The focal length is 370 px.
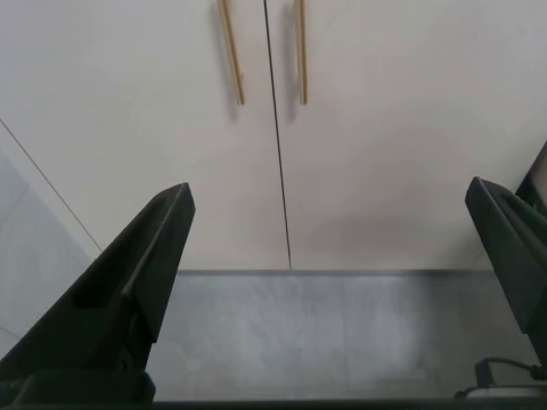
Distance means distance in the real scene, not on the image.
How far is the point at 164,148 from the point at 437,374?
2.230 feet

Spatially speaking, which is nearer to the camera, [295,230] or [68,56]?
[68,56]

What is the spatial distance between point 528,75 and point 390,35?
0.192m

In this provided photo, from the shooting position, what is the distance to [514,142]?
1.726 feet

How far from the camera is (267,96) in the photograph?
493 mm

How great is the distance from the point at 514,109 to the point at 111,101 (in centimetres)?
54.5

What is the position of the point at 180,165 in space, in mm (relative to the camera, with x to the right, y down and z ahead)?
(-143, -61, 596)

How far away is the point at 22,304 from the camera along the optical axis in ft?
2.083

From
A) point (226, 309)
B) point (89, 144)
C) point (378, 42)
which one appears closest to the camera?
point (378, 42)

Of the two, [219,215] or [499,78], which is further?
[219,215]

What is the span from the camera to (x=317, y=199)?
2.103ft

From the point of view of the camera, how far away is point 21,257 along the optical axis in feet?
2.078

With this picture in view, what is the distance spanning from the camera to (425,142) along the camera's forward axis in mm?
537

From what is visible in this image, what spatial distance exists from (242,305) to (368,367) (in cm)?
31.1

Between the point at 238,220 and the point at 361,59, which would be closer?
the point at 361,59

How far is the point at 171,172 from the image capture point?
0.608 metres

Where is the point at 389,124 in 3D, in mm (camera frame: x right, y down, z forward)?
(163, -113, 516)

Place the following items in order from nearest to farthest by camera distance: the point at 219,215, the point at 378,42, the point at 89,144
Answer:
the point at 378,42, the point at 89,144, the point at 219,215

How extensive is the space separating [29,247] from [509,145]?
0.783m

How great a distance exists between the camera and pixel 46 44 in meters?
0.460

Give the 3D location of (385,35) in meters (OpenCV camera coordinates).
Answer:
(0.130, -0.195, 0.422)

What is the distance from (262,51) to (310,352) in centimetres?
61.2

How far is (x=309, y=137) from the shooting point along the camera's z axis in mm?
541
